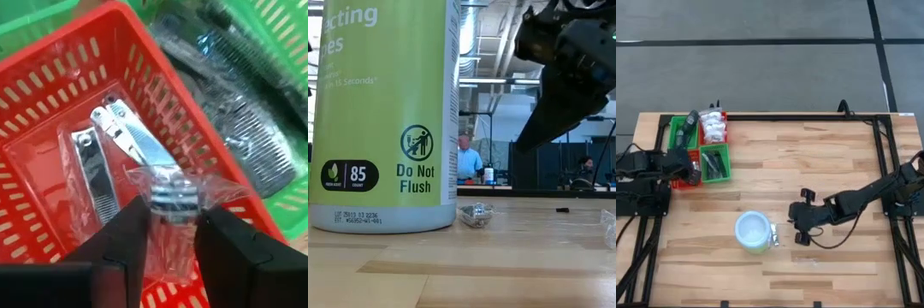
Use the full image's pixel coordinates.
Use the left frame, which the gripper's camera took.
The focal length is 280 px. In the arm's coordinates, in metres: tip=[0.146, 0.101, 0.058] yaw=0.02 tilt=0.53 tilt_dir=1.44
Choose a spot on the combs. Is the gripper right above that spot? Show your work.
Combs: pixel (248, 136)
Where the gripper would land: (173, 204)
Gap right in the image: about 0.057 m
Gap up in the image: about 0.042 m
Image right, in the arm's axes = (cos(yaw), sin(yaw)) = (cos(0.02), sin(0.02)) = (1.000, 0.020)
Image up, in the arm's axes = (-sin(yaw), cos(yaw)) = (-0.020, 1.000)
Move = gap right * image right + gap up * image up = 0.057 * (1.000, 0.020) + 0.042 * (-0.020, 1.000) = (0.056, 0.043) m
Goal = tip + move = (0.146, 0.101) + (0.056, 0.043) = (0.202, 0.144) m
Distance to move = sqrt(0.056^2 + 0.043^2) = 0.071 m
Lined up (within 0.02 m)? 0.071 >= 0.02, so no
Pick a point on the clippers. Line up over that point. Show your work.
Clippers: pixel (145, 145)
Where the gripper would land: (173, 204)
Gap right in the image: about -0.007 m
Gap up in the image: about 0.037 m
Image right, in the arm's axes = (cos(yaw), sin(yaw)) = (cos(0.02), sin(0.02)) = (1.000, 0.020)
Image up, in the arm's axes = (-sin(yaw), cos(yaw)) = (-0.020, 1.000)
Move = gap right * image right + gap up * image up = -0.007 * (1.000, 0.020) + 0.037 * (-0.020, 1.000) = (-0.008, 0.037) m
Goal = tip + move = (0.146, 0.101) + (-0.008, 0.037) = (0.138, 0.138) m
Distance to move = sqrt((-0.008)^2 + 0.037^2) = 0.038 m
Lined up before moving (within 0.02 m)? 0.038 >= 0.02, so no
